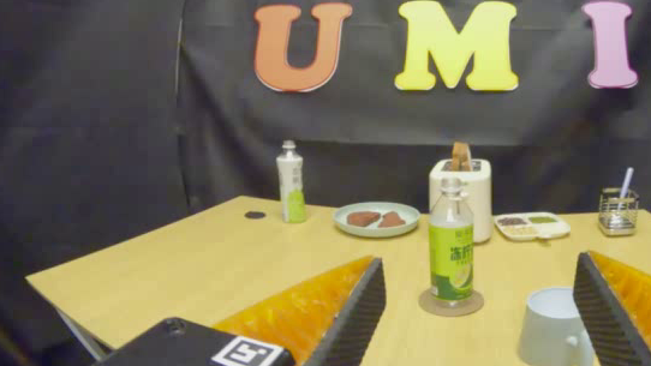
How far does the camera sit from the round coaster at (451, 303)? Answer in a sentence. I'd estimate 19.7 inches.
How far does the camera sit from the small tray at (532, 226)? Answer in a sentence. I'd estimate 29.4 inches.
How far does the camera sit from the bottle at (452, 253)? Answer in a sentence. I'd estimate 19.3 inches.
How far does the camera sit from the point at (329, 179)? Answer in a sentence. I'd estimate 43.2 inches.
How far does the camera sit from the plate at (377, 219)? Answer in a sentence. I'd estimate 35.2 inches.
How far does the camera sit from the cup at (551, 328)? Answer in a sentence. I'd estimate 12.0 inches.
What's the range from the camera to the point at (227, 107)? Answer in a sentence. The camera is 45.1 inches from the point at (227, 107).
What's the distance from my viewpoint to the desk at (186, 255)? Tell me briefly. Maybe 26.5 inches.
